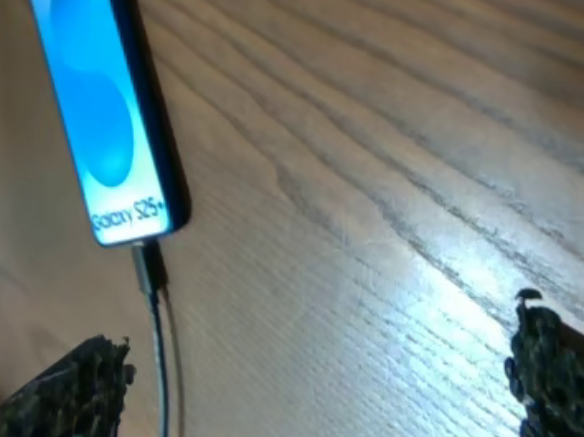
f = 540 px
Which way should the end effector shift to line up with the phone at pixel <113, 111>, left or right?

left

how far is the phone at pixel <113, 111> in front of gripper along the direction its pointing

0.158 meters

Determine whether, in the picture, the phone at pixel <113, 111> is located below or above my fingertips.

above

